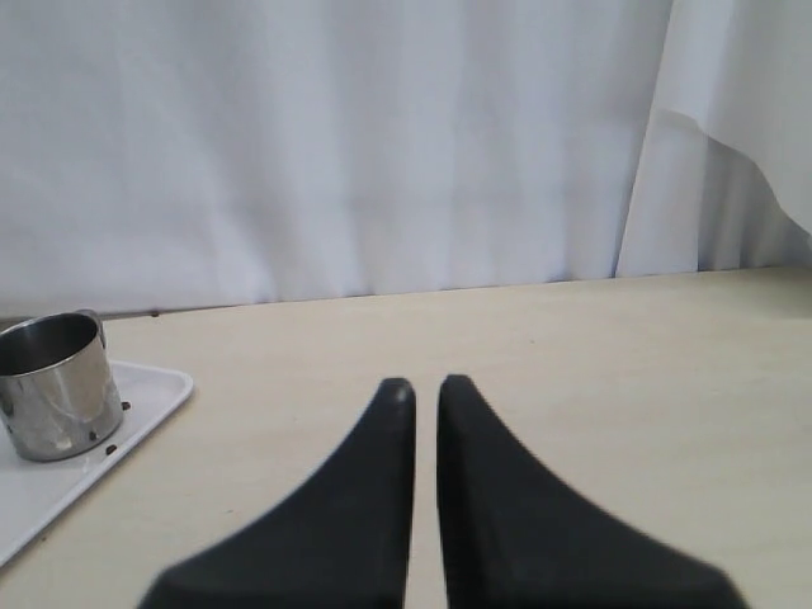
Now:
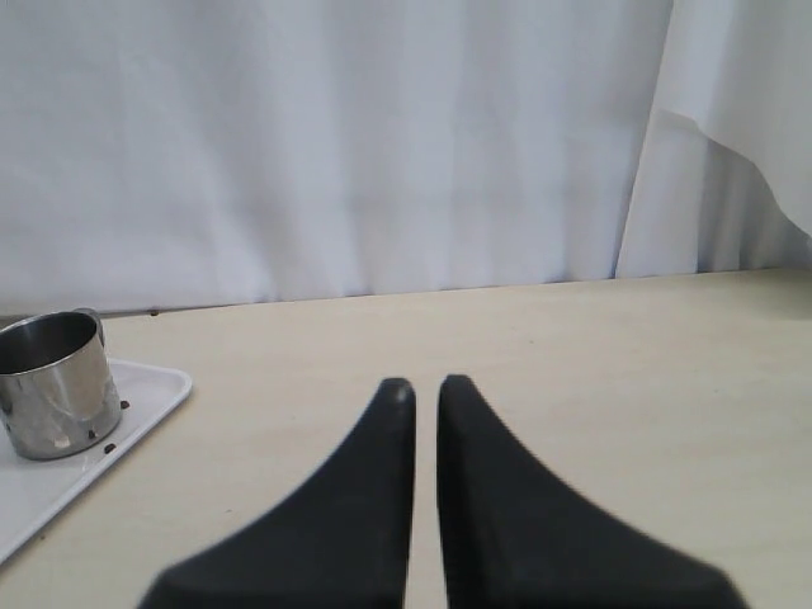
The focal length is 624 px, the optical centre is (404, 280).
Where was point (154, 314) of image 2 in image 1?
[155, 315]
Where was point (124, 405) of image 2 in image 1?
[126, 406]
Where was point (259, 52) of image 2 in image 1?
[258, 53]
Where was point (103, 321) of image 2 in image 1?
[104, 323]
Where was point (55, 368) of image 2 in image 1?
[56, 370]
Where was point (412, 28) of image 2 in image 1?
[412, 28]
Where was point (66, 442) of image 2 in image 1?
[68, 443]
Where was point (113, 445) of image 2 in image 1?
[114, 447]
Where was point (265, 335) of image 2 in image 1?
[266, 336]
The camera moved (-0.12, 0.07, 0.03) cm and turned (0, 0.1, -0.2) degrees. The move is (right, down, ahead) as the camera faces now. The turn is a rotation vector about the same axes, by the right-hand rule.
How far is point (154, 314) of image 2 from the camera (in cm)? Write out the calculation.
In image 1: (155, 315)
Lens distortion: small
Corrected for the turn = (155, 315) rotated by (0, -0.1, 0.2) degrees = (154, 314)
Disparity in x = 154 - 154 = 0 px, too small to triangulate
Estimated depth ≈ 72.0 cm
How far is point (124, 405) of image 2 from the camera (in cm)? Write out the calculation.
In image 1: (126, 406)
Lens distortion: small
Corrected for the turn = (126, 406) rotated by (0, -0.1, 0.2) degrees = (124, 405)
Disparity in x = 124 - 124 = 0 px, too small to triangulate
Estimated depth ≈ 54.4 cm
